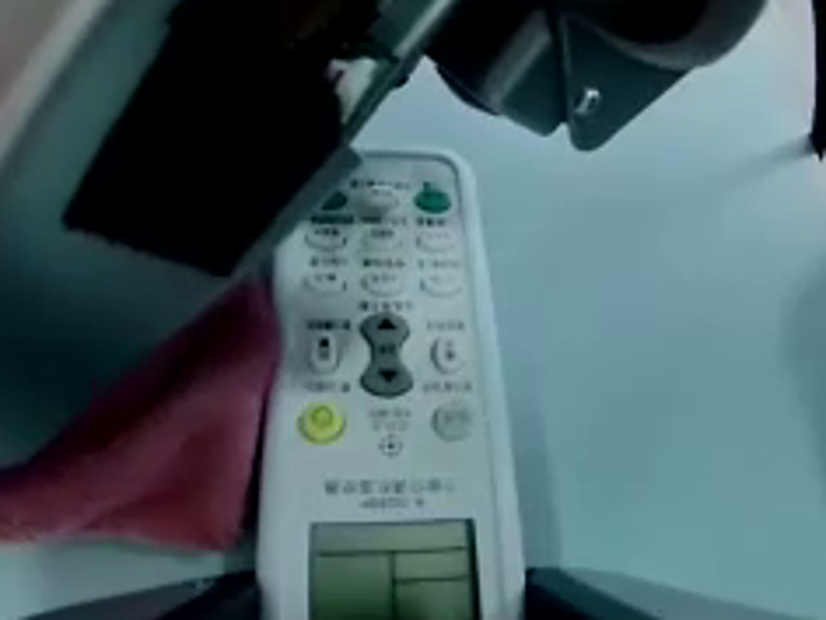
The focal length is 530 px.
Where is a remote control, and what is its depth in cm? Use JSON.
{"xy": [390, 457], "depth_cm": 7.7}
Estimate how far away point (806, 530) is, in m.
0.115
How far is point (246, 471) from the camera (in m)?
0.099
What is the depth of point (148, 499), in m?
0.095
